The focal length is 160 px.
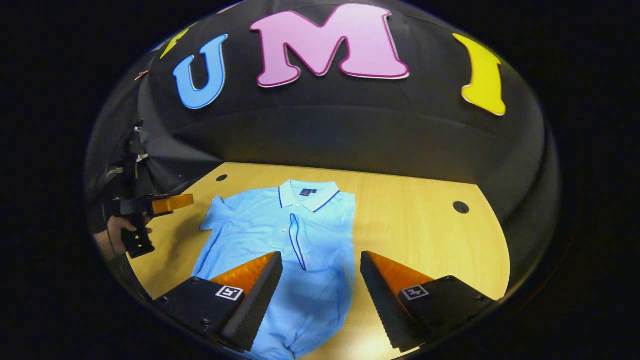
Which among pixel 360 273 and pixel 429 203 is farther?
pixel 429 203

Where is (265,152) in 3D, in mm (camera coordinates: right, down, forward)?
(-204, -131, 558)

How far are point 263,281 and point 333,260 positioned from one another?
19.8cm

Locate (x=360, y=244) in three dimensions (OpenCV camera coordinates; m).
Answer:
(0.078, 0.136, 0.293)

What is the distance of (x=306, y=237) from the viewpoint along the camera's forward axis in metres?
0.31

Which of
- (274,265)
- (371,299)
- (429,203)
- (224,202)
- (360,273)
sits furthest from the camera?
(224,202)

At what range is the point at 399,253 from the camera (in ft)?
0.85

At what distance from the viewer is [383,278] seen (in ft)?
0.29

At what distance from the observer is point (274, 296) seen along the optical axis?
0.20 metres

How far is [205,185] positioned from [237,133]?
0.996ft

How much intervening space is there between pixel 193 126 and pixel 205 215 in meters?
0.43

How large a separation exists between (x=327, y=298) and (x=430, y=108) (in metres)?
0.49

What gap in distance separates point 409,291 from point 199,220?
1.756 feet

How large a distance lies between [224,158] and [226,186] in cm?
23.0

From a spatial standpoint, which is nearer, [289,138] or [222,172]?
[289,138]

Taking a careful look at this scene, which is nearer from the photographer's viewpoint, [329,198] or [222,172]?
[329,198]

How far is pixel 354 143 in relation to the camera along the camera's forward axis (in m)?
0.43

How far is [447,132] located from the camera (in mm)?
301

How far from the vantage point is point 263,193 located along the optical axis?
1.530 ft

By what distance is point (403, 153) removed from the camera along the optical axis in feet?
1.34

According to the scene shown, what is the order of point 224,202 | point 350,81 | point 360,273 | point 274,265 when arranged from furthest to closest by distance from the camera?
point 224,202
point 350,81
point 360,273
point 274,265

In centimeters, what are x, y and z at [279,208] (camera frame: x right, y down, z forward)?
(-10.8, 7.2, 40.2)

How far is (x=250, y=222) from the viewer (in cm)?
36.2
